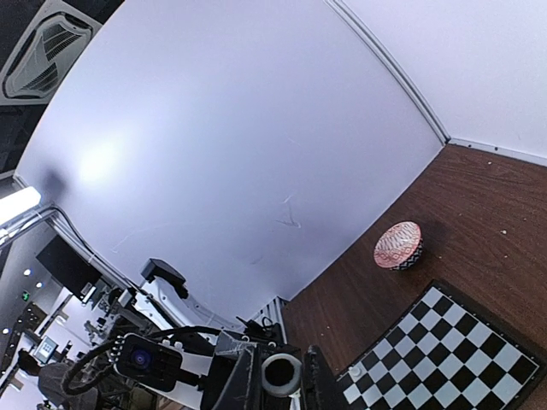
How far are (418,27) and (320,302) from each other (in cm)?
70.4

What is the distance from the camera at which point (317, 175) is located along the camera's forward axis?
78.7 cm

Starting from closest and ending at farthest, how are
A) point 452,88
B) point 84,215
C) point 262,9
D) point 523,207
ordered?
point 523,207 < point 452,88 < point 262,9 < point 84,215

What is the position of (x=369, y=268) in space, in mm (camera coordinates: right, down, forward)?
(220, 158, 663)

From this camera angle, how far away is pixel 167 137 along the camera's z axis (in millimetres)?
710

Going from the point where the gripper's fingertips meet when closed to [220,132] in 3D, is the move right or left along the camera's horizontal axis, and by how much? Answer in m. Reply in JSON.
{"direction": "left", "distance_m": 0.151}

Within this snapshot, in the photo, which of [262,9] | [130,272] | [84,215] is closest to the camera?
[262,9]

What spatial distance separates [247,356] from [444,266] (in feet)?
1.746

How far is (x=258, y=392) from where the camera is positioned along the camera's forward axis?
0.071 meters

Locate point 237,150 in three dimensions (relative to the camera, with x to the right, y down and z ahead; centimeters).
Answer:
(-10.6, -13.6, 74.4)

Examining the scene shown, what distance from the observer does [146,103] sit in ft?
2.220

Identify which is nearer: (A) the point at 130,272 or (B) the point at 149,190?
(B) the point at 149,190

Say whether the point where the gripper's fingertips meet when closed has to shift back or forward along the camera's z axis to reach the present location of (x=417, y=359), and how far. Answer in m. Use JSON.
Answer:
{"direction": "forward", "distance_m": 0.291}

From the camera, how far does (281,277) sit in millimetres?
869

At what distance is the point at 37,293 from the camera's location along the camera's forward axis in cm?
292.8

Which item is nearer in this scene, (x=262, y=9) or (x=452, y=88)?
(x=452, y=88)

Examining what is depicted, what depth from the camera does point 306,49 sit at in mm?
684

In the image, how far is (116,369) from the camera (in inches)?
6.42

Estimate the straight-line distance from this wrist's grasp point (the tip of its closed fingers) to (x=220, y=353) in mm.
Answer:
119

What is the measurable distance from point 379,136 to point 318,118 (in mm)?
188

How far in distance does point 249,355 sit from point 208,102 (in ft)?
2.322

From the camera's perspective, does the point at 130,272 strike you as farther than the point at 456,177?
Yes

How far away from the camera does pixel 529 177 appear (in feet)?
1.415

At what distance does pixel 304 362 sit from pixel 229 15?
77.8cm

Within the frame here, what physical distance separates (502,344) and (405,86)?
2.251 feet

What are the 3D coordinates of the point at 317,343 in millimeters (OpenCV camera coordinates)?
(91, 324, 611)

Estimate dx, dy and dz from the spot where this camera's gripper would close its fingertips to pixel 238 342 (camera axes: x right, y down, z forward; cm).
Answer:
(-2.6, 3.1, 7.2)
